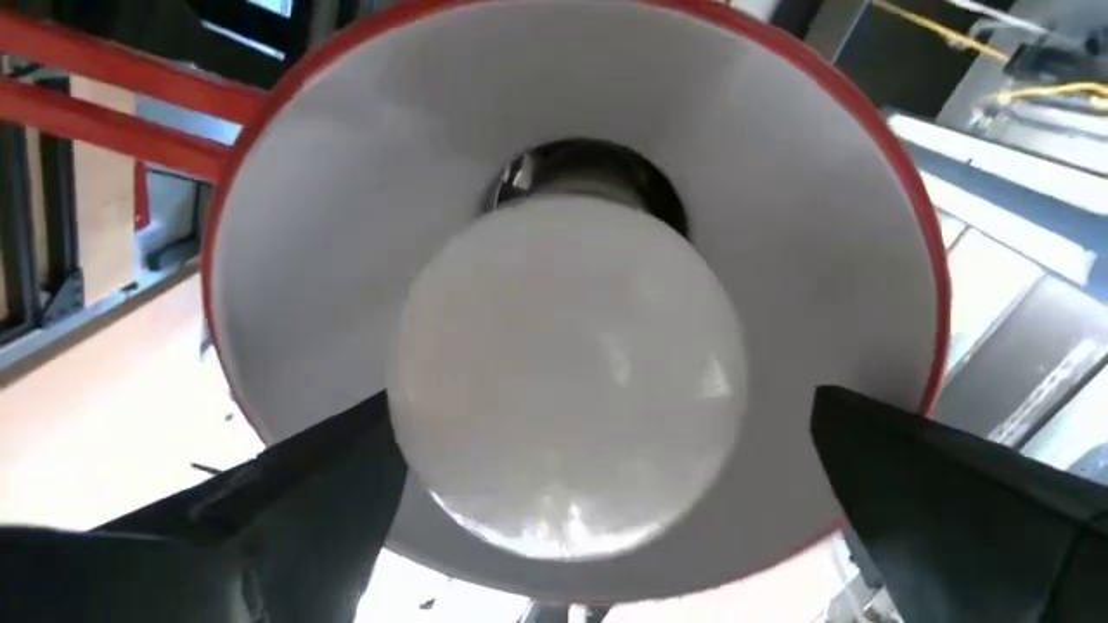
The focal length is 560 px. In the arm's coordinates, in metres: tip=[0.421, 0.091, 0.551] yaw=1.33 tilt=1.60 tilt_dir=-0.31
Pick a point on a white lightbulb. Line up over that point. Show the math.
White lightbulb: at (572, 381)
Where the gripper would land: left of the picture
Gap right in the picture ≈ 0.014 m
Gap up in the picture ≈ 0.022 m
Picture right, in the arm's axes = (cos(yaw), sin(yaw)) = (cos(1.33), sin(1.33)) = (0.238, 0.971)
Picture up, in the arm's axes = (-sin(yaw), cos(yaw)) = (-0.971, 0.238)
Move = gap right · picture right + gap up · picture up = 0.014 · (0.238, 0.971) + 0.022 · (-0.971, 0.238) = (-0.018, 0.019) m
Goal = tip + move = (0.421, 0.091) + (-0.018, 0.019) = (0.403, 0.110) m
Length of the move = √((-0.018)² + 0.019²) = 0.026 m
Lined up before the move (within 0.02 m)? 0.026 ≥ 0.02, so no
